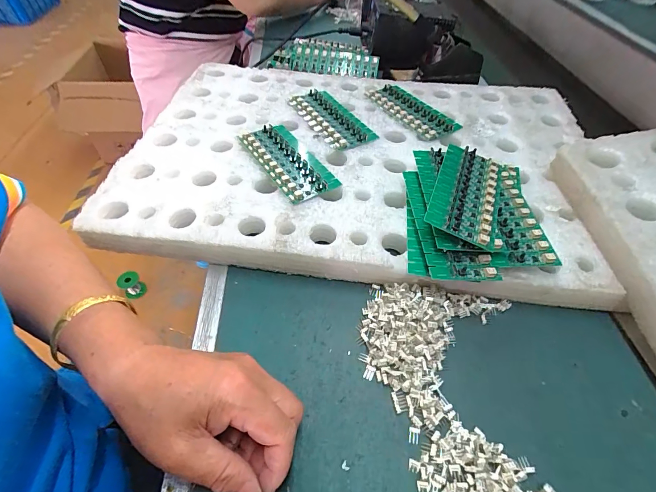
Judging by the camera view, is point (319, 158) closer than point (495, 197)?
No

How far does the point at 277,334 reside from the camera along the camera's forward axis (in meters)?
0.299

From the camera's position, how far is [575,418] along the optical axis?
0.861ft

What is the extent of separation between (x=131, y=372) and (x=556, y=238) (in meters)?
0.378

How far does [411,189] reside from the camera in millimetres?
357

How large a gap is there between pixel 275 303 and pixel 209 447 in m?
0.137

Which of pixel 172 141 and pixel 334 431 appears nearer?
pixel 334 431

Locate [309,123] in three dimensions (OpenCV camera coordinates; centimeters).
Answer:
(-2.4, -16.0, 44.6)

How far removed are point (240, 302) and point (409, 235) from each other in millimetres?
175

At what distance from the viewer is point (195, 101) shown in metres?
0.483

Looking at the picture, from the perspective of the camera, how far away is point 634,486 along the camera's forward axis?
0.236 m

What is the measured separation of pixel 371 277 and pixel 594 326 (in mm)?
207

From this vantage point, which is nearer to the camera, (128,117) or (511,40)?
(511,40)

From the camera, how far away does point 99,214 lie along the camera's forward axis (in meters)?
0.335

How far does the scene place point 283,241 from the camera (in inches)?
12.62

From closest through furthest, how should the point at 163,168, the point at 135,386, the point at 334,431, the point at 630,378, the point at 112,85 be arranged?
the point at 135,386 < the point at 334,431 < the point at 630,378 < the point at 163,168 < the point at 112,85

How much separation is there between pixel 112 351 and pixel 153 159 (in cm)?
25.4

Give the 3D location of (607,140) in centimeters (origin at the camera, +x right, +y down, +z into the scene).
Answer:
(30.3, -11.4, 36.9)

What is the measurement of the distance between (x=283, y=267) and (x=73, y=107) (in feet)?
4.914

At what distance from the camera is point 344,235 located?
1.077 feet

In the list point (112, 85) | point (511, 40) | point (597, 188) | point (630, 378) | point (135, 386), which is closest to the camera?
point (135, 386)

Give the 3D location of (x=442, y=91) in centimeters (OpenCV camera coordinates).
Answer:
(17.7, -24.0, 52.8)

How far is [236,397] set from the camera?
198 mm
